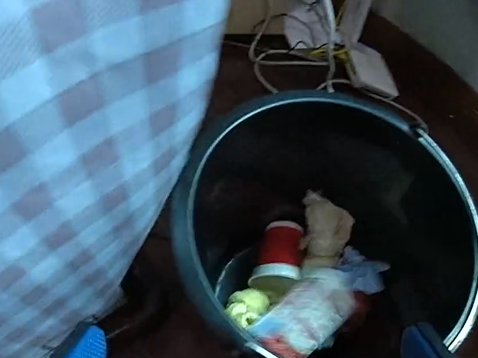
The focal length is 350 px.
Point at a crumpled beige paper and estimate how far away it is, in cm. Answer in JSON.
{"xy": [327, 223], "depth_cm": 38.6}
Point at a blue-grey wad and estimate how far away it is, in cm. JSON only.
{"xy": [361, 272], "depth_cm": 37.5}
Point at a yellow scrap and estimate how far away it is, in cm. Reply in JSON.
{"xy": [243, 306], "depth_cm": 38.4}
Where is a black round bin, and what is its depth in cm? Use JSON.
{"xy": [467, 200], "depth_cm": 25.0}
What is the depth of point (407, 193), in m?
0.314
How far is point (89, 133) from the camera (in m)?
0.108
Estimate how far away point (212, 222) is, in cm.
34.3
